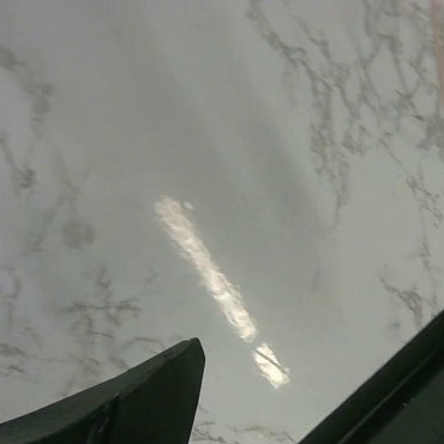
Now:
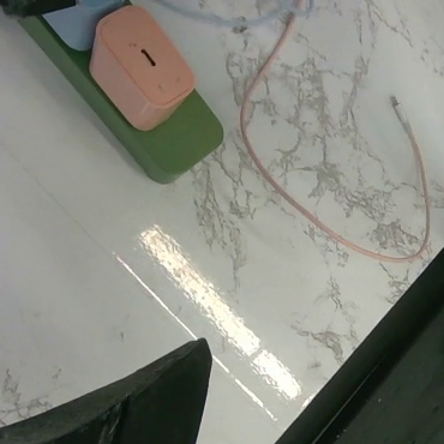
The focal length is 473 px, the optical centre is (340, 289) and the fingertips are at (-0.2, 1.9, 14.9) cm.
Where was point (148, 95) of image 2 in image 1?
out of view
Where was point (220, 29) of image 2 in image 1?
out of view
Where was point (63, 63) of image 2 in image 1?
out of view
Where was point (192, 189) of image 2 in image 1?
[311, 110]
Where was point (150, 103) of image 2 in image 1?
out of view
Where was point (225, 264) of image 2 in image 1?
[329, 198]
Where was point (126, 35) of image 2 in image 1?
out of view
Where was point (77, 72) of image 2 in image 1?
out of view
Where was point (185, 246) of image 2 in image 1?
[295, 169]
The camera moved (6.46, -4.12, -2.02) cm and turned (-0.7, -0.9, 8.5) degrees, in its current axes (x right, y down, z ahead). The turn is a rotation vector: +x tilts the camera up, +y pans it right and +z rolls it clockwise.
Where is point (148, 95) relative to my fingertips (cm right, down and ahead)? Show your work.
In image 1: out of view, so can't triangulate
Depth ~ 20.8 cm
Right of the camera ~ -8.5 cm
Down from the camera ~ -8.7 cm
From the fingertips = (right, down, depth) - fingertips = (-8.5, -8.7, 20.8) - (-0.2, 1.9, 14.9) = (-8.3, -10.6, 5.9) cm
Is that point where the fingertips would close? no
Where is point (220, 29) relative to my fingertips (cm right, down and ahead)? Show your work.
In image 1: out of view, so can't triangulate
Depth ~ 29.9 cm
Right of the camera ~ -7.7 cm
Down from the camera ~ -16.7 cm
From the fingertips = (right, down, depth) - fingertips = (-7.7, -16.7, 29.9) - (-0.2, 1.9, 14.9) = (-7.5, -18.6, 15.0) cm
Is that point where the fingertips would close? no
